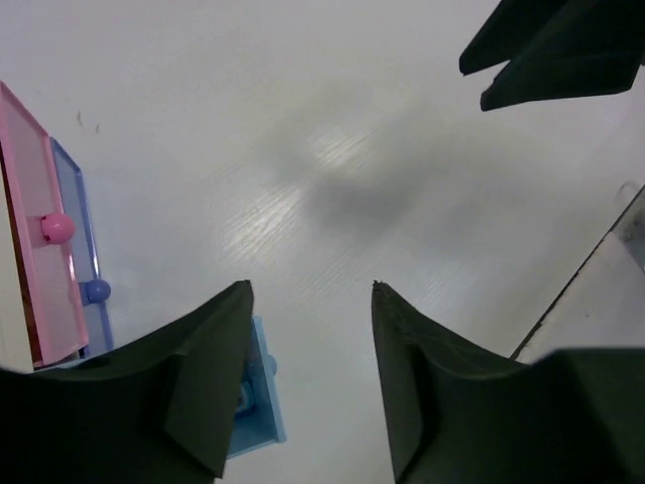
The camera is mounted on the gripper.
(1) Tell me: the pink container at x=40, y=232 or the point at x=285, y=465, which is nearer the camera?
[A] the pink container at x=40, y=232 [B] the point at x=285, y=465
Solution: [A] the pink container at x=40, y=232
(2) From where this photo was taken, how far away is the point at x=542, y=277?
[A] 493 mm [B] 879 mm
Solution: [A] 493 mm
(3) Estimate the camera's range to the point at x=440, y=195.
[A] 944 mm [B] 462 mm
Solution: [B] 462 mm
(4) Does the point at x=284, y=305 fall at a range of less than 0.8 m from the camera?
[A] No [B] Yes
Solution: [B] Yes
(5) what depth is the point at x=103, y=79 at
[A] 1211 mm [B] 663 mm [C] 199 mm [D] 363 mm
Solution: [D] 363 mm
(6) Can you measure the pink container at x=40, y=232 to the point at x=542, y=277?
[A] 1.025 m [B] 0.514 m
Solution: [B] 0.514 m
